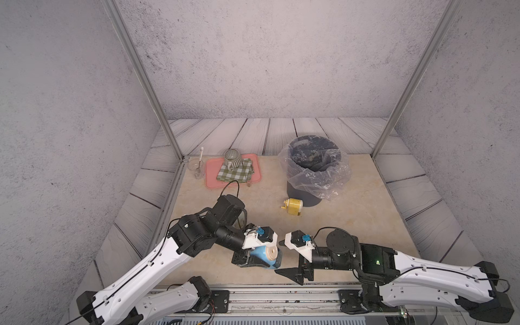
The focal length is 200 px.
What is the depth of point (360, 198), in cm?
104.5
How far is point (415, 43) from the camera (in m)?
0.815
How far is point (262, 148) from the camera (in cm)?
123.7
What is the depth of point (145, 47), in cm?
82.6
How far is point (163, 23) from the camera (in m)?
0.766
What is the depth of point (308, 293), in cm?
77.8
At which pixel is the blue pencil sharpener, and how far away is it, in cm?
(269, 254), 55.6 cm
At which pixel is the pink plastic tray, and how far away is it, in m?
(213, 165), 1.188 m
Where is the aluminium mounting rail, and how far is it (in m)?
(216, 301), 0.744 m
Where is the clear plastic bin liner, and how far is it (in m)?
(314, 162), 0.991 m
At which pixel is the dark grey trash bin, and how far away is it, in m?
(313, 161), 0.974 m
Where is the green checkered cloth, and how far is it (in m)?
(244, 173), 1.127 m
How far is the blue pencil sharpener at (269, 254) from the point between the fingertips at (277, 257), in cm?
5.3
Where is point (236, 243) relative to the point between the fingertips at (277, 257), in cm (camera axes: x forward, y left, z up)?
-6.5, 10.9, 6.5
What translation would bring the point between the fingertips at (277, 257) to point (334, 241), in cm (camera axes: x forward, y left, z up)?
-11.7, -12.9, 8.9
